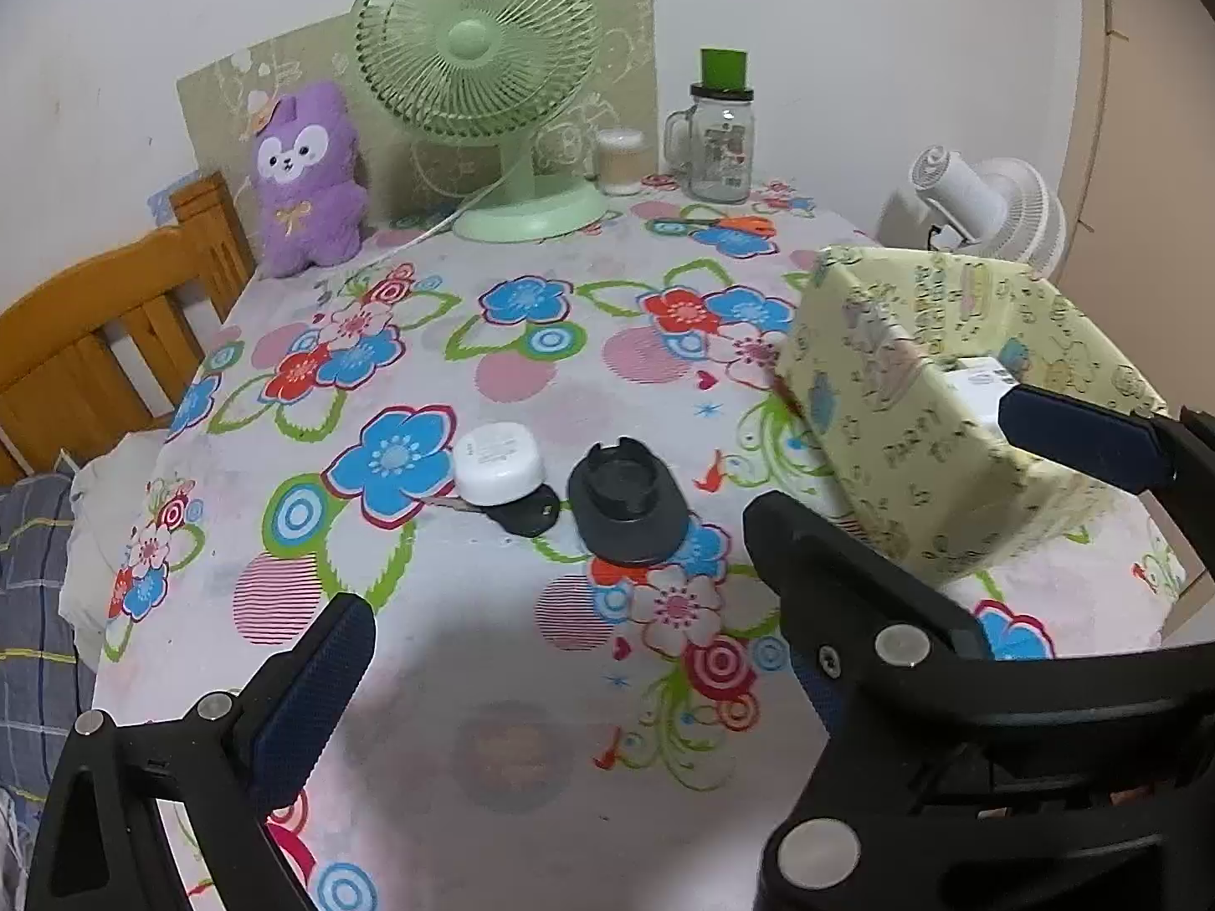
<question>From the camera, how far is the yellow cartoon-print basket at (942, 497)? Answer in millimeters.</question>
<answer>Approximately 158 mm.</answer>
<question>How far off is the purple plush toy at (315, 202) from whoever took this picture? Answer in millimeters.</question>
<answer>446 mm or so.</answer>
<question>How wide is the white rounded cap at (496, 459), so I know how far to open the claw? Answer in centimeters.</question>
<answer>Probably around 4.2 cm.</answer>
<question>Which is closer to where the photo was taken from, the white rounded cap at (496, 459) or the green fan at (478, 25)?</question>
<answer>The white rounded cap, by the look of it.</answer>
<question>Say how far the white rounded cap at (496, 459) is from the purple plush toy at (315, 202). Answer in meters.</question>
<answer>Straight line: 0.412 m.</answer>
